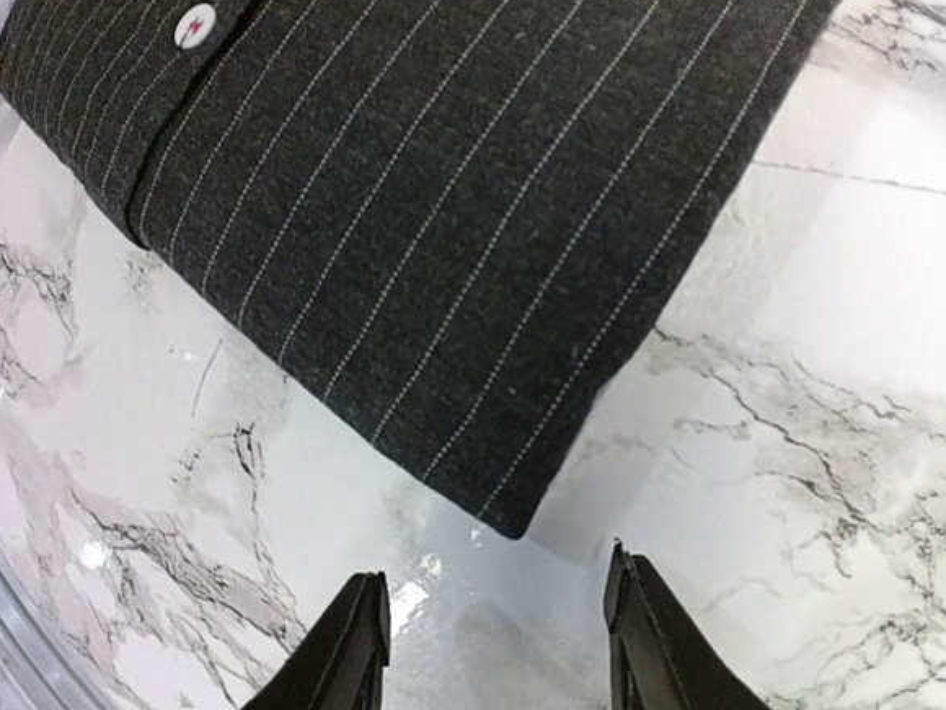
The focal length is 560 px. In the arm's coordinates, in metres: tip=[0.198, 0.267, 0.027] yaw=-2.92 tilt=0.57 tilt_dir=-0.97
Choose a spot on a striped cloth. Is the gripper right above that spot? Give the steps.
Striped cloth: at (446, 159)
Where the gripper would land: (502, 565)
Gap right in the image ≈ -0.003 m
Gap up in the image ≈ 0.077 m
Image right, in the arm's axes = (cos(yaw), sin(yaw)) = (cos(-2.92), sin(-2.92)) = (-0.976, -0.220)
Image up, in the arm's axes = (-sin(yaw), cos(yaw)) = (0.220, -0.976)
Move = gap right × image right + gap up × image up = -0.003 × (-0.976, -0.220) + 0.077 × (0.220, -0.976) = (0.020, -0.074) m
Target = tip + move = (0.198, 0.267) + (0.020, -0.074) = (0.218, 0.193) m
Distance to move = √(0.020² + (-0.074)²) = 0.077 m
Lined up (within 0.02 m)? 0.077 ≥ 0.02, so no
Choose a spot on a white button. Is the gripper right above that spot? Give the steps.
White button: at (194, 25)
Where the gripper would land: (502, 565)
Gap right in the image ≈ -0.061 m
Gap up in the image ≈ 0.116 m
Image right, in the arm's axes = (cos(yaw), sin(yaw)) = (cos(-2.92), sin(-2.92)) = (-0.976, -0.220)
Image up, in the arm's axes = (-sin(yaw), cos(yaw)) = (0.220, -0.976)
Move = gap right × image right + gap up × image up = -0.061 × (-0.976, -0.220) + 0.116 × (0.220, -0.976) = (0.085, -0.100) m
Target = tip + move = (0.198, 0.267) + (0.085, -0.100) = (0.283, 0.167) m
Distance to move = √(0.085² + (-0.100)²) = 0.131 m
Lined up (within 0.02 m)? 0.131 ≥ 0.02, so no
